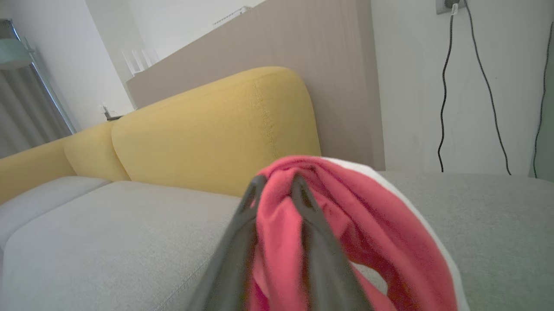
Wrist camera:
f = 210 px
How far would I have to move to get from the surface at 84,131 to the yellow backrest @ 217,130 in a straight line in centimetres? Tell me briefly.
Approximately 144.9 cm.
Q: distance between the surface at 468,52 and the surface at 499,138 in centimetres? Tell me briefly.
It's about 33.7 cm.
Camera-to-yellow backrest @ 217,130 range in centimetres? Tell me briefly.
I'd say 65.1 cm.
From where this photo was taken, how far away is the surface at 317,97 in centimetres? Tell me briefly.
Estimated at 77.5 cm.
